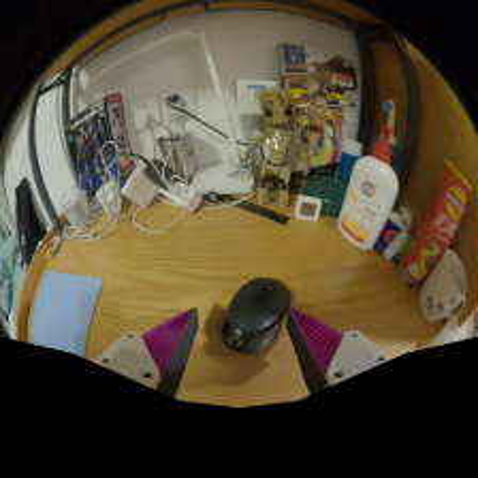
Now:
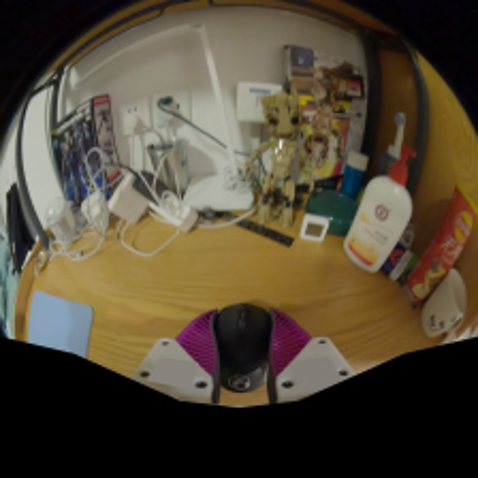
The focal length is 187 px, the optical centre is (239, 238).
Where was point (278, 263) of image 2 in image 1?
[273, 238]
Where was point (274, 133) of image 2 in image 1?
[270, 124]
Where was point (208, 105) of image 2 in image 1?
[211, 101]
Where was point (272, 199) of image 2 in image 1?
[270, 183]
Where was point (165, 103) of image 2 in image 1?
[172, 100]
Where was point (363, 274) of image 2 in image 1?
[356, 251]
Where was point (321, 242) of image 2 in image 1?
[315, 221]
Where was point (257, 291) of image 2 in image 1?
[251, 261]
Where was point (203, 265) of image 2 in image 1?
[205, 239]
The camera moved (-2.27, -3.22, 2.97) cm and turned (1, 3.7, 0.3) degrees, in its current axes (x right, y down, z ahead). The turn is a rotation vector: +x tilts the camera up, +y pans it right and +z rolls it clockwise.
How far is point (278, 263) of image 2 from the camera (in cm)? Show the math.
In image 1: (273, 238)
Lens distortion: small
Corrected for the turn = (273, 238) rotated by (-1, -3.7, -0.3) degrees = (261, 241)
Shift in y = 241 − 263 = -22 px
Pixels from centre = 241 − 238 = 3 px
Depth = (focal length × move down − pixels from centre × move ahead) / shift = (187 × (-3.22) − 3 × 2.97) / (-22) = (-602.14 − 8.91) / (-22) = -611.05 / (-22) = 27.8 cm
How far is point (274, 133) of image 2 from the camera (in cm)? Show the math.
In image 1: (270, 124)
Lens distortion: too large to triangulate
Estimated depth ≈ 29.0 cm
